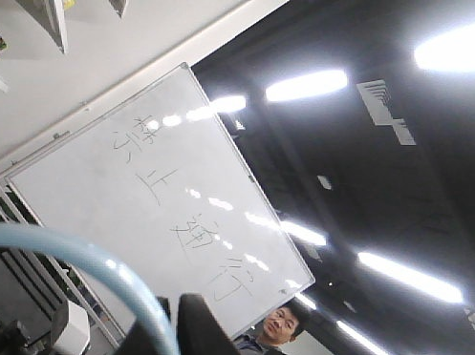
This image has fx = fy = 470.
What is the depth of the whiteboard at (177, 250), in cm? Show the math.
Physical size ≈ 112.7 cm
Endpoints: (96, 119), (231, 336)
Apparent size = √((231 − 96)² + (336 − 119)²) = 256 px
Distance from the camera = focal length × physical size ÷ apparent size = 470 × 112.7 ÷ 256 = 206.9 cm
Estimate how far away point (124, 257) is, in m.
2.009
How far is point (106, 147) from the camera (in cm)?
194.6
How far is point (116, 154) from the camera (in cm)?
195.6
